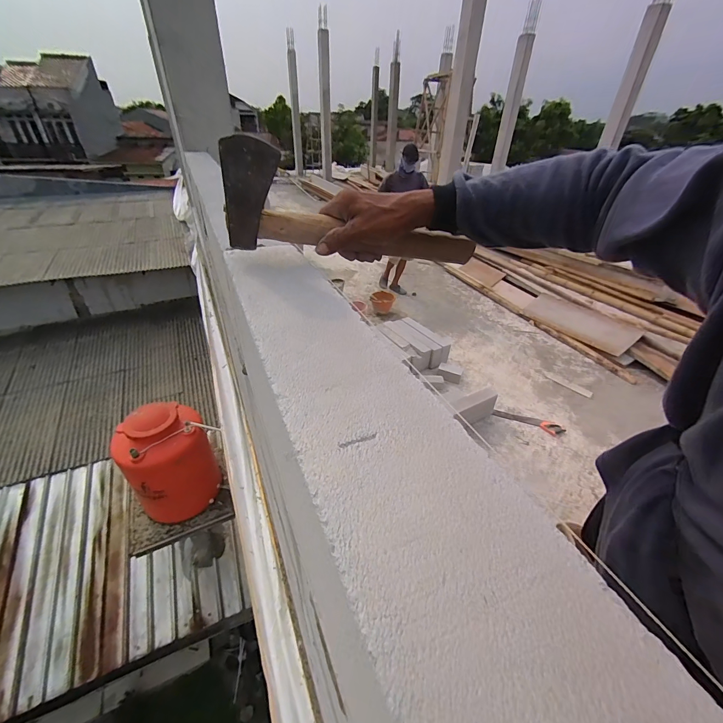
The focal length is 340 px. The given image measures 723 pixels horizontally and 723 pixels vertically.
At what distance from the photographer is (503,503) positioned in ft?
0.539

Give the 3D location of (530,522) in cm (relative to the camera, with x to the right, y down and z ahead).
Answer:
(7.7, 7.4, 15.7)

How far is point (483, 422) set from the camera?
261.5 cm

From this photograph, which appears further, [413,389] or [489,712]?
[413,389]

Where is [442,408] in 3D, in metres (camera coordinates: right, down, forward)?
(0.052, 0.030, 0.218)

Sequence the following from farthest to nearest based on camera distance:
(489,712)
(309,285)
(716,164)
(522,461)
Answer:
(522,461) → (309,285) → (716,164) → (489,712)

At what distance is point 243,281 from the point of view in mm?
380

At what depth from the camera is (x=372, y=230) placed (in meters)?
0.392

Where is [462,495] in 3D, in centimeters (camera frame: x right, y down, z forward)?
(4.9, 6.6, 16.7)

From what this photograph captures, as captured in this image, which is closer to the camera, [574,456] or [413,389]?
[413,389]

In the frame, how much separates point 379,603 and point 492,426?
2.705m

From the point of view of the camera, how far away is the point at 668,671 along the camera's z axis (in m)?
0.115

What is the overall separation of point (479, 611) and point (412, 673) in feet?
0.107

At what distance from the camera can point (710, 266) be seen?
0.227m

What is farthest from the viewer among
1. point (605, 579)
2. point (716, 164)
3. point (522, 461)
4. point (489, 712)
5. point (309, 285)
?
point (522, 461)

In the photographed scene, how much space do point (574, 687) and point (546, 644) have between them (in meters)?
0.012

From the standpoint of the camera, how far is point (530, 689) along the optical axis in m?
0.111

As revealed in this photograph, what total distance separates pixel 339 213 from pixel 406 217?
8.1 centimetres

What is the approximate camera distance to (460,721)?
104 millimetres

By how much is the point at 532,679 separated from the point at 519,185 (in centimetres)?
40.4

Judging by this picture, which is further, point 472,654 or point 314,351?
point 314,351

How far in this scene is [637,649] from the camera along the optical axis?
0.394ft
